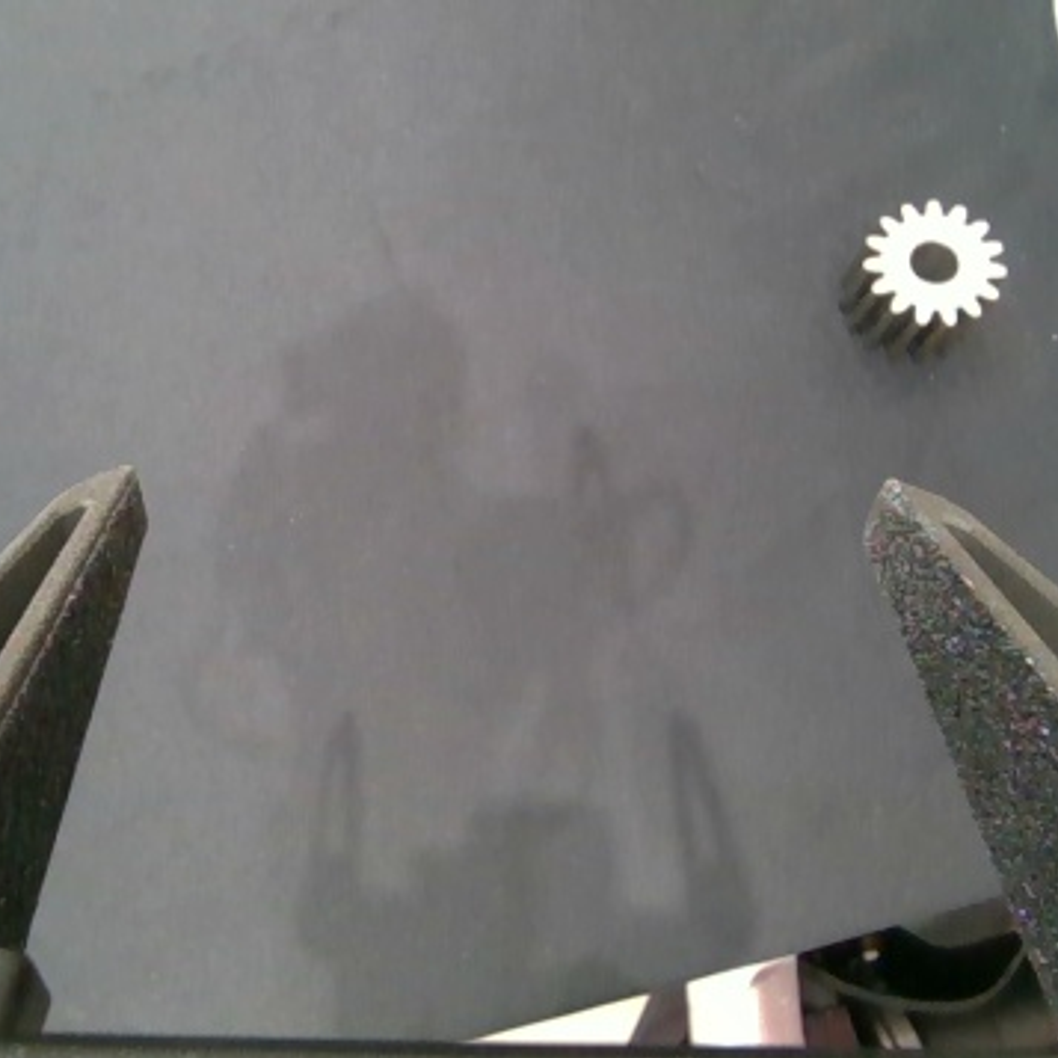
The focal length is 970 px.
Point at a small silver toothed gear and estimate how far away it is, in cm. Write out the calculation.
Pixel: (917, 285)
Endpoints: (870, 241), (976, 317)
Span in pixels = sqrt((976 - 870)^2 + (317 - 241)^2) = 130 px
Actual span ≈ 3.9 cm
Distance = focal length * actual span / span in pixels = 970 * 3.9 / 130 = 29.1 cm
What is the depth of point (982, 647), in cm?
9.7
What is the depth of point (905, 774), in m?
0.287
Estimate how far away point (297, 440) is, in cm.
32.6
